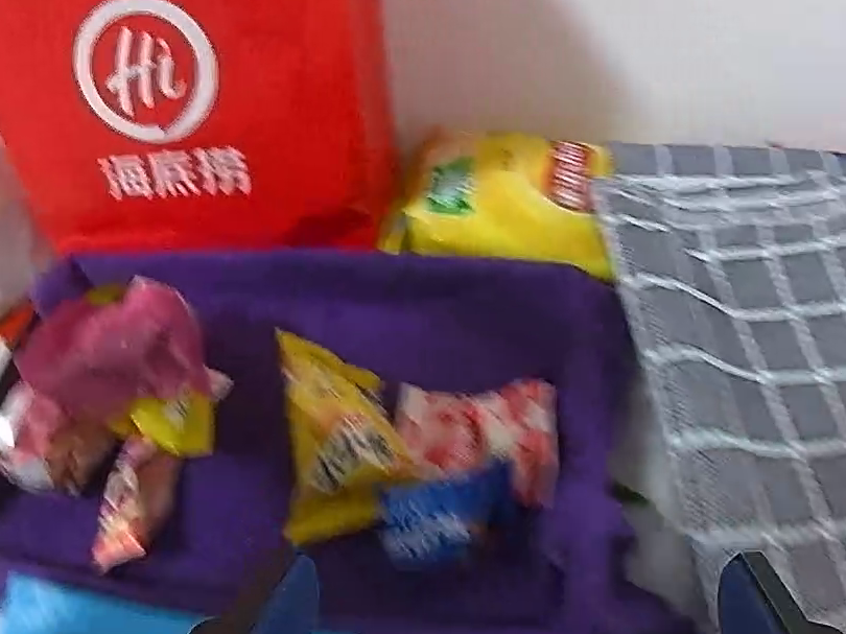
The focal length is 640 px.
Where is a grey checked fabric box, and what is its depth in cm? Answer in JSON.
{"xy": [764, 265], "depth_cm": 35.2}
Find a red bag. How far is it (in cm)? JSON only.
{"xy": [171, 21], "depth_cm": 22.8}
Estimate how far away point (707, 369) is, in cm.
28.0
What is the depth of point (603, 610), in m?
0.23
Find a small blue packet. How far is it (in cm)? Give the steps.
Pixel: (432, 520)
Edges: (380, 534), (504, 503)
Apparent size = sqrt((504 - 380)^2 + (534 - 503)^2) = 128 px
Physical size: about 5.2 cm
Depth = focal length * physical size / apparent size = 640 * 5.2 / 128 = 26.0 cm
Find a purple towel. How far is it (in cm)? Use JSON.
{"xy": [607, 625], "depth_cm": 22.5}
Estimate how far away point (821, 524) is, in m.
0.26
